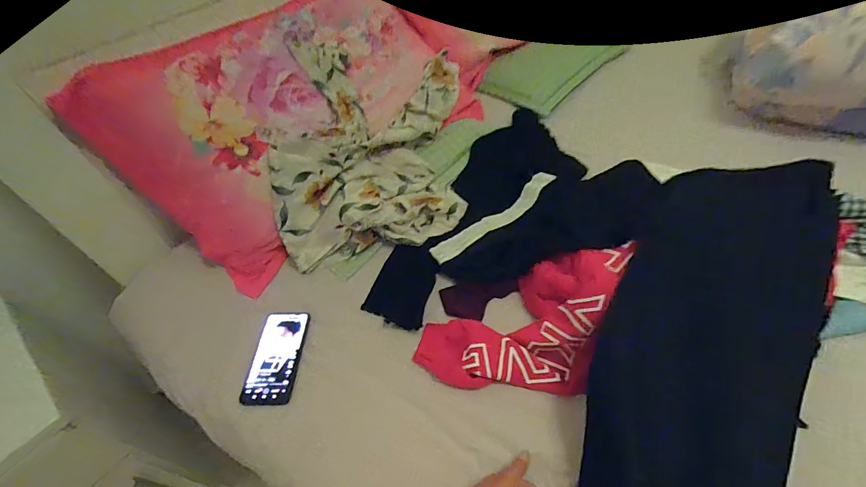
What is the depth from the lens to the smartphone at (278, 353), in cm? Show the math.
Opposite edges: (289, 313), (262, 406)
Real size across the view ≈ 16.6 cm
Size in pixels = √((289 − 262)² + (406 − 313)²) = 97 px
Focal length ≈ 390 px
Distance = focal length × real size ÷ size in pixels = 390 × 16.6 ÷ 97 = 66.7 cm
